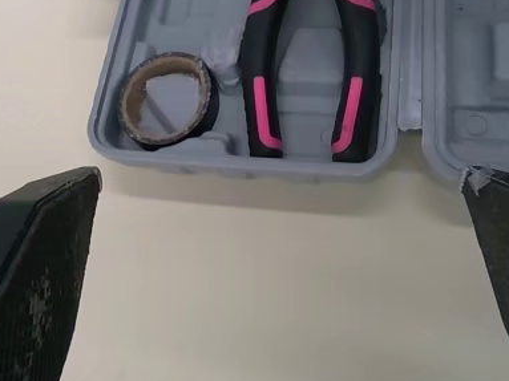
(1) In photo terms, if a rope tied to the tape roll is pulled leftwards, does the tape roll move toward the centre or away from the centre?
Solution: away from the centre
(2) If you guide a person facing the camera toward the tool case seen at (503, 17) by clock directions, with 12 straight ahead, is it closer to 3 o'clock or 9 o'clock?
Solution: 9 o'clock
